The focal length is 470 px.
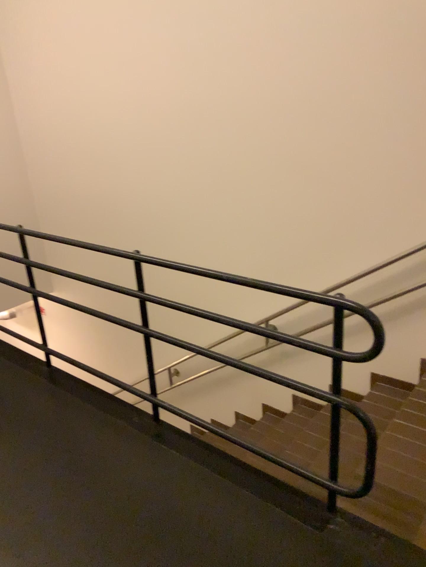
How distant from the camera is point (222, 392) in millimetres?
3830

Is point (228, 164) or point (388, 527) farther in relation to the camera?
point (228, 164)

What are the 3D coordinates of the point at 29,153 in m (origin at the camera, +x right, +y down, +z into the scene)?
(-1.71, -1.16, 4.38)

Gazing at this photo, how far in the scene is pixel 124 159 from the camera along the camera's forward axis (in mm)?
3639

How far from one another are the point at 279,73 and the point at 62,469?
229 centimetres

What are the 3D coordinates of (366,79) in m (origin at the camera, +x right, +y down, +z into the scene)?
(0.76, -0.97, 2.31)

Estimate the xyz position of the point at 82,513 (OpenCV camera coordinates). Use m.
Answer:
(-0.51, 0.92, 1.83)

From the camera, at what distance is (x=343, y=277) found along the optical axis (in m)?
2.81

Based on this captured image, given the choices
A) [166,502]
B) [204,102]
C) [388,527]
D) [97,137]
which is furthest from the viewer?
[97,137]

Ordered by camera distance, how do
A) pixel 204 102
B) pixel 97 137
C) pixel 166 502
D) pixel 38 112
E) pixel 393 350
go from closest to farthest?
pixel 166 502 → pixel 393 350 → pixel 204 102 → pixel 97 137 → pixel 38 112

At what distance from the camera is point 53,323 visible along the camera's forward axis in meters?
4.53

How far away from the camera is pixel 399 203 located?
2428mm

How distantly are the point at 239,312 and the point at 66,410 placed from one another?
1334 millimetres

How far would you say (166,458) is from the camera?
2.09 metres

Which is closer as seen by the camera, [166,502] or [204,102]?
[166,502]

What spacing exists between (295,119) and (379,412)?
1.64m

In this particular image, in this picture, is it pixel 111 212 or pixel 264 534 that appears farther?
pixel 111 212

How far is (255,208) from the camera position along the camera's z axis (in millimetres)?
3021

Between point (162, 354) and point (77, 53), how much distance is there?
99.4 inches

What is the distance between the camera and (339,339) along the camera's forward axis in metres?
1.46

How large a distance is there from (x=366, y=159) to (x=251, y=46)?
941 mm

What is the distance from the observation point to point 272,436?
2947mm

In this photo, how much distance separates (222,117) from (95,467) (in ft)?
6.95
